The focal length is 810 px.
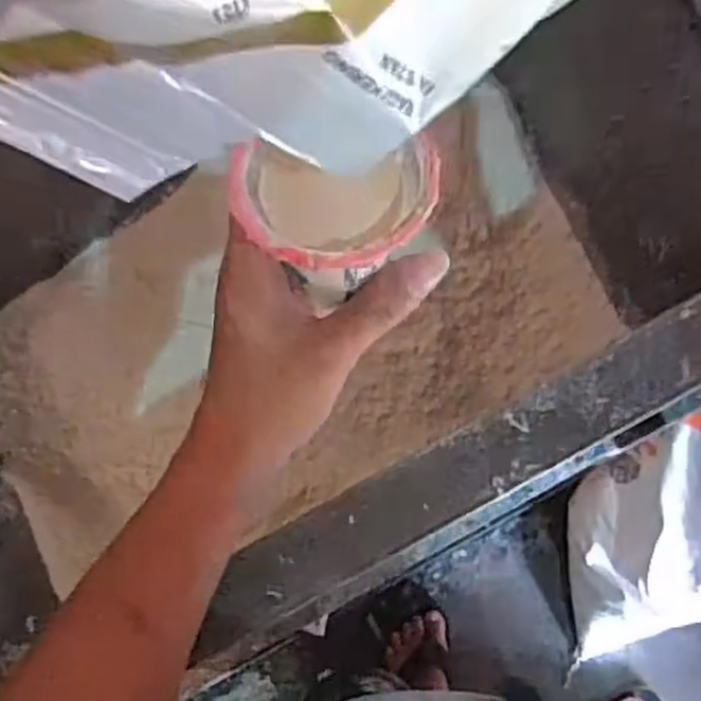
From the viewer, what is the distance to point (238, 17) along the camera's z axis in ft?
0.599

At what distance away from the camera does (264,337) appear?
0.328 m

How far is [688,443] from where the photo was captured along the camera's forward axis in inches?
35.95

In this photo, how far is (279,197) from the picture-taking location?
11.85 inches

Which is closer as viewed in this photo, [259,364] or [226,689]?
[259,364]

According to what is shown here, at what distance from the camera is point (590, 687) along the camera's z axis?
1266mm

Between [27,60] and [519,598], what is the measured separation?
1.227 meters

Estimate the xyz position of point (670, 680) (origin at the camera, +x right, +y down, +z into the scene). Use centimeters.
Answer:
(52.3, 53.9, 126.1)

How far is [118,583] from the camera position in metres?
0.313

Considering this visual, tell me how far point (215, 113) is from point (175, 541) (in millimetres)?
171

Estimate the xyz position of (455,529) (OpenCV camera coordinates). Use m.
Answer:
(0.121, 0.211, 0.920)

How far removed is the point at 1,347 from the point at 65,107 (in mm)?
530

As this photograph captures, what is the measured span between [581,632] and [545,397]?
98.7 centimetres

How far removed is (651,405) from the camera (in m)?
0.384

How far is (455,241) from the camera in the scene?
642 mm

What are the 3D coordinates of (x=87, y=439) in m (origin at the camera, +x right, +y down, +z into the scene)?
(-0.210, 0.074, 0.642)

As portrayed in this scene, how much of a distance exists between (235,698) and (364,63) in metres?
1.219

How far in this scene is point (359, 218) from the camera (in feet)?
1.013

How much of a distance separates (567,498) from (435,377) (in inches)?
27.27
